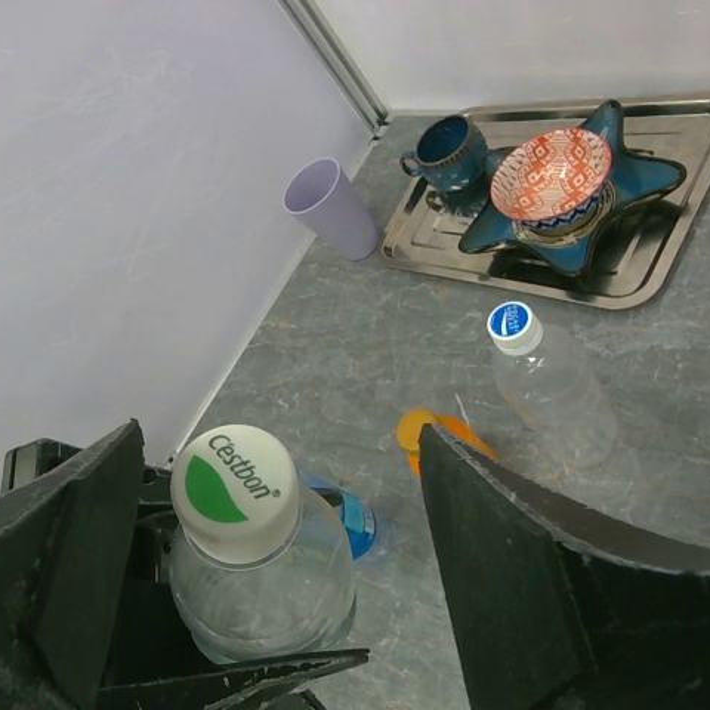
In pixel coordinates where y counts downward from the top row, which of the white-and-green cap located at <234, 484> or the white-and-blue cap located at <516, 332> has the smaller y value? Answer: The white-and-blue cap.
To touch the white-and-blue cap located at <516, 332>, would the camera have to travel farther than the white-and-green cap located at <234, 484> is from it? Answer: Yes.
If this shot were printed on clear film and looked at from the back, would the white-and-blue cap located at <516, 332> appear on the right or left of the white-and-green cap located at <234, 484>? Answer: Left.
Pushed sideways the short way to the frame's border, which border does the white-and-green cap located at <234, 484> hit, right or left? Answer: Left.
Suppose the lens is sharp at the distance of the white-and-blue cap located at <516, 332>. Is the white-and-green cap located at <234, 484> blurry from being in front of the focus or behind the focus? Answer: In front of the focus.
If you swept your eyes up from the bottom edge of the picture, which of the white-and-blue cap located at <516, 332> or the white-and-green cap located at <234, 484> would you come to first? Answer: The white-and-green cap.
